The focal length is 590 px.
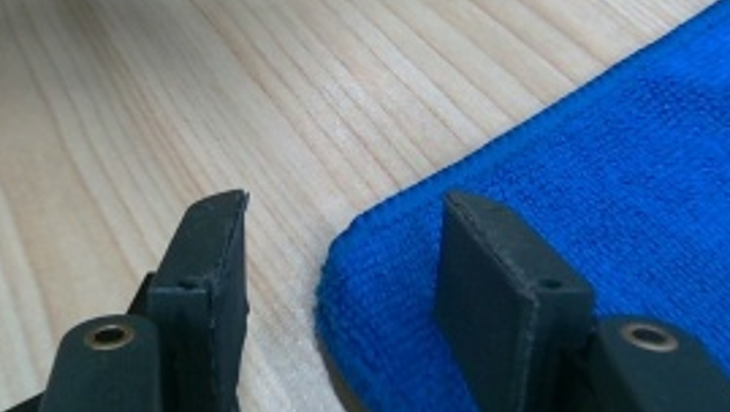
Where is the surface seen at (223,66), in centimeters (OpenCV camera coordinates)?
(-3.7, -3.7, 15.2)

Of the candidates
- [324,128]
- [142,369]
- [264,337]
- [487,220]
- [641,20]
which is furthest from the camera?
[641,20]

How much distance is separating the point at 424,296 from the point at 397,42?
0.272 feet

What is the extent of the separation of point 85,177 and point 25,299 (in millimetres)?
31

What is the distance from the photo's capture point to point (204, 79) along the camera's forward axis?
150 mm

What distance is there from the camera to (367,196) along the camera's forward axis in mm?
133

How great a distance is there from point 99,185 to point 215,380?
0.08 metres

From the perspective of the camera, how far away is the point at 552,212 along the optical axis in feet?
0.43

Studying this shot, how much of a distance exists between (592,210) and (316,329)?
2.52 inches

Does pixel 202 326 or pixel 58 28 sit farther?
pixel 58 28

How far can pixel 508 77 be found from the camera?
6.01 inches

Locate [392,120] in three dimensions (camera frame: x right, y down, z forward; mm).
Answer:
(6, -21, 144)

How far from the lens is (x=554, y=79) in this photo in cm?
15.3

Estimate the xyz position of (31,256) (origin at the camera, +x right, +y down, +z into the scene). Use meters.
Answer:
(-0.073, 0.011, 0.122)

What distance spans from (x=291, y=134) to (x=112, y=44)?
0.198ft

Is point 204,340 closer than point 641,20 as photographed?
Yes

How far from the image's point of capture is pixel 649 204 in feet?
0.44

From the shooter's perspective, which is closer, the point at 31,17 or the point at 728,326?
the point at 728,326

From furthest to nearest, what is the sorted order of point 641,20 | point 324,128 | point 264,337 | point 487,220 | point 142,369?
point 641,20 > point 324,128 > point 264,337 > point 487,220 > point 142,369

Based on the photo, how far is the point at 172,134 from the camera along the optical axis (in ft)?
0.46

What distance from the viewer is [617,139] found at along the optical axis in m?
0.14

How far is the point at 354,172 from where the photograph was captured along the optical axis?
13.6 centimetres

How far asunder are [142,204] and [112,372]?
0.08 metres
